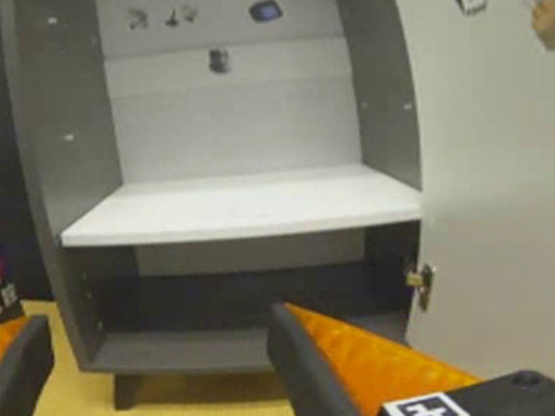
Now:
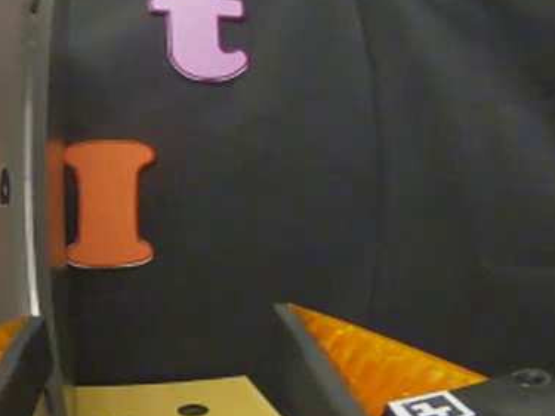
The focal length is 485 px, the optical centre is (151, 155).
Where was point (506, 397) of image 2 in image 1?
on the gripper
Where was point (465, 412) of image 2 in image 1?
on the gripper
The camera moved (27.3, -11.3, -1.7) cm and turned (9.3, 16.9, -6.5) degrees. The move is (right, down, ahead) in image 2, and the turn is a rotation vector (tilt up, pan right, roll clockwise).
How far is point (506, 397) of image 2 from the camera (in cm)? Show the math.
Same point in image 1: it moves with the camera, so can't triangulate
Depth by eye ≈ 7.1 cm
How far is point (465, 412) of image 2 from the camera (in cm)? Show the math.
Same point in image 1: it moves with the camera, so can't triangulate
Depth by eye ≈ 7.1 cm
